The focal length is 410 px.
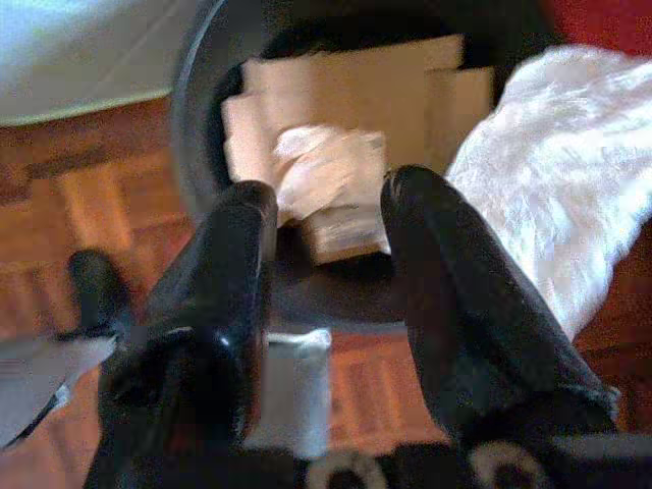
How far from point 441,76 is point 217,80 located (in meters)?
0.213

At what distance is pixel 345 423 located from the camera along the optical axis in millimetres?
700

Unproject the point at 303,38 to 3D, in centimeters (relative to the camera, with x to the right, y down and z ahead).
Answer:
(-1.7, -20.3, 40.9)

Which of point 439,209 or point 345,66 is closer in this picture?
point 439,209

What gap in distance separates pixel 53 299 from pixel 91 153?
22.8cm

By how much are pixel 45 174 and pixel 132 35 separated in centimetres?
33.2

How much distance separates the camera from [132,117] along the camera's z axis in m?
0.578

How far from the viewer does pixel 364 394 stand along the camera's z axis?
2.276 feet

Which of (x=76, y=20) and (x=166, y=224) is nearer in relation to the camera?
(x=76, y=20)

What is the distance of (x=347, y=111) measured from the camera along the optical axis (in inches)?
17.53

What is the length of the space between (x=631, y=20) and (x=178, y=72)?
11.45 inches

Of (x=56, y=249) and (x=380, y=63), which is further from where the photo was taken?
(x=56, y=249)

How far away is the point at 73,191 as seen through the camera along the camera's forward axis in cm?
59.3

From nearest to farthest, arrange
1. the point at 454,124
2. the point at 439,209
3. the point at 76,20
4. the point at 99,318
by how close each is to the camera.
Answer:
the point at 439,209
the point at 76,20
the point at 454,124
the point at 99,318

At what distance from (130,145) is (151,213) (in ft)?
0.332

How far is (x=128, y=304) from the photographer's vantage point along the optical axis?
62.2 centimetres

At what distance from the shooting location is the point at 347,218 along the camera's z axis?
460 mm

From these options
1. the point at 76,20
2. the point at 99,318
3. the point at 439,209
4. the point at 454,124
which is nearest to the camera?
the point at 439,209

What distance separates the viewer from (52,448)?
2.179 feet

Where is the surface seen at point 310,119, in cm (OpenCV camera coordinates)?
(-1.1, -13.1, 44.3)

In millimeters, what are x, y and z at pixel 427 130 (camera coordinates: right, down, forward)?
(112, -114, 424)

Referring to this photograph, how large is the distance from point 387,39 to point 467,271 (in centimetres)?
41.4

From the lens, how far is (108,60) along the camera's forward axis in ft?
1.323
